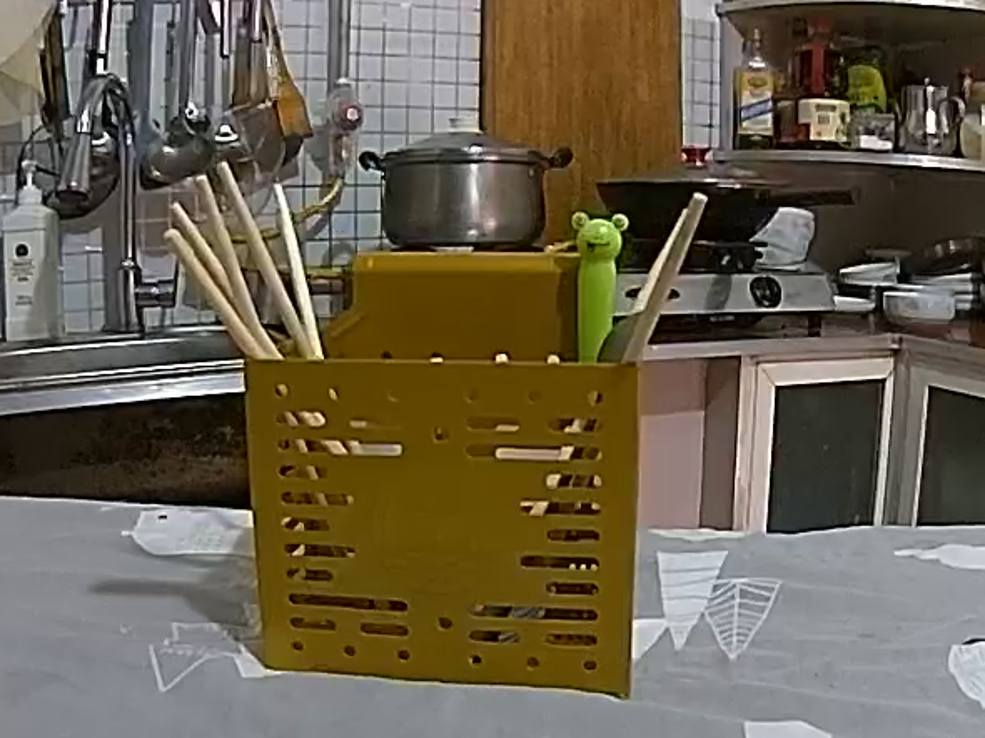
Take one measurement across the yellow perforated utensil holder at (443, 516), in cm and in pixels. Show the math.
True size ≈ 15.0 cm
Opposite edges: (256, 522), (635, 530)
Apparent size = √((635 - 256)² + (530 - 522)²) = 379 px
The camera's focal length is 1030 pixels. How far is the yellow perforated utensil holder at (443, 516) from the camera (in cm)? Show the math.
Distance from the camera = focal length · true size / apparent size = 1030 · 15.0 / 379 = 40.8 cm
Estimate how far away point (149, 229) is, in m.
1.538
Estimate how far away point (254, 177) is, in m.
1.590
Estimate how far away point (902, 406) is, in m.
1.639
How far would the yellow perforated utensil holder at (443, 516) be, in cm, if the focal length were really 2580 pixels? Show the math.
Distance from the camera = focal length · true size / apparent size = 2580 · 15.0 / 379 = 102.1 cm
